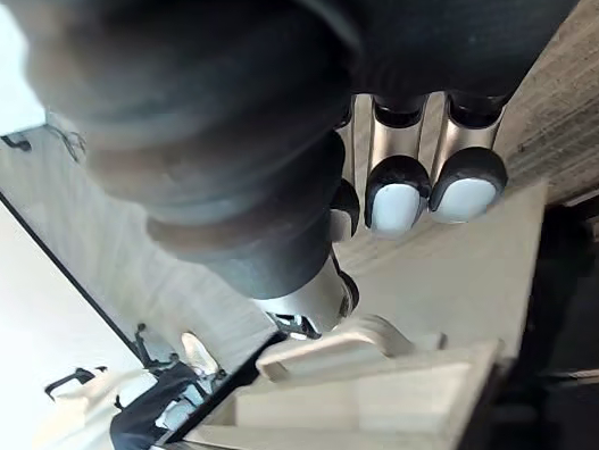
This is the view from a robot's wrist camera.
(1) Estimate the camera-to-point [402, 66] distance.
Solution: 6.8 centimeters
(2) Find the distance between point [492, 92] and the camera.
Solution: 6.3 centimeters
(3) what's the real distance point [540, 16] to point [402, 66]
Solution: 2.4 centimeters
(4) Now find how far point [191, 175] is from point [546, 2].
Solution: 5.1 centimeters
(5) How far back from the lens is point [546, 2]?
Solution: 4.6 centimeters
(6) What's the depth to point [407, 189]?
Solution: 10.0 centimeters
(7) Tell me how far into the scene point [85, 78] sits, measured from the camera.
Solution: 3.9 centimeters
